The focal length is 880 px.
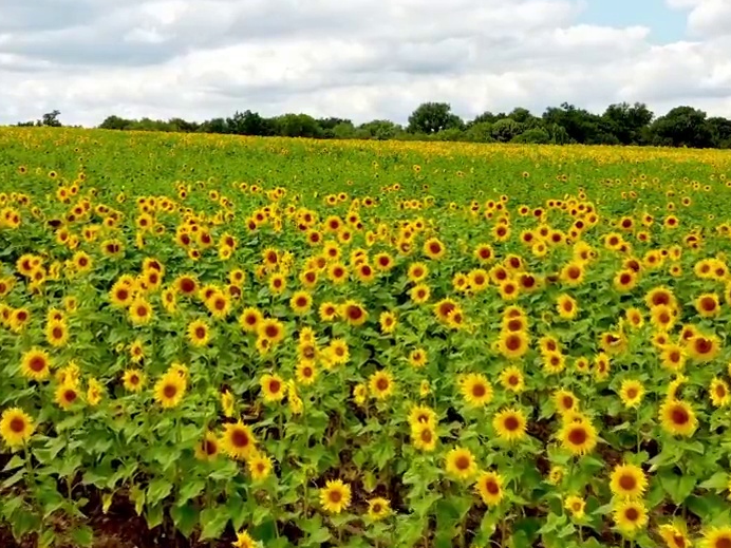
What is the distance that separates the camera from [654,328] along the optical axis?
199 inches

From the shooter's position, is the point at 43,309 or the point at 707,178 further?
the point at 707,178

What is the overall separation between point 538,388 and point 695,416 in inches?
39.5

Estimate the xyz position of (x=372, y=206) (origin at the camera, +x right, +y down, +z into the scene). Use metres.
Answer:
(0.09, -0.82, 10.80)

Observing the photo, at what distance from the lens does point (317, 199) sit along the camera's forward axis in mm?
13045

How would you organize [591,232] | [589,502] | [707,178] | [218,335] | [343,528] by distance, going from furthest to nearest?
[707,178] > [591,232] > [218,335] > [343,528] > [589,502]

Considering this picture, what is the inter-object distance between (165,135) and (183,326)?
29568 millimetres

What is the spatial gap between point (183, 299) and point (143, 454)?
172cm

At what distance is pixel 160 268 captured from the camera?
6.53m

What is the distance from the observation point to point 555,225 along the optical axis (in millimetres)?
8889

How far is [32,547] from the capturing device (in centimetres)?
430

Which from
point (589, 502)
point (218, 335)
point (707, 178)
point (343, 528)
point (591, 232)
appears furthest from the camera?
point (707, 178)

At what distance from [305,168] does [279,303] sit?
45.3 ft

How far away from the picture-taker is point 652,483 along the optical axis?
3686mm

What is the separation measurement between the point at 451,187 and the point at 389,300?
33.7 feet

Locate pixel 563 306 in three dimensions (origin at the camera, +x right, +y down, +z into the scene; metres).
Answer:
(1.26, 0.21, 5.58)

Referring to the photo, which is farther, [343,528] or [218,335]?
[218,335]

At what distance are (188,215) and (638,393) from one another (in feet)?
17.2

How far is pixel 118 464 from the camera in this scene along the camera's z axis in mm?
4713

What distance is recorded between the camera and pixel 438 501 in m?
3.59

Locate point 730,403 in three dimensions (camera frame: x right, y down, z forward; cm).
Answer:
(161, 57, 385)

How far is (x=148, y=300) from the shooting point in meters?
5.54

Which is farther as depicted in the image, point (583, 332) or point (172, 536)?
point (583, 332)
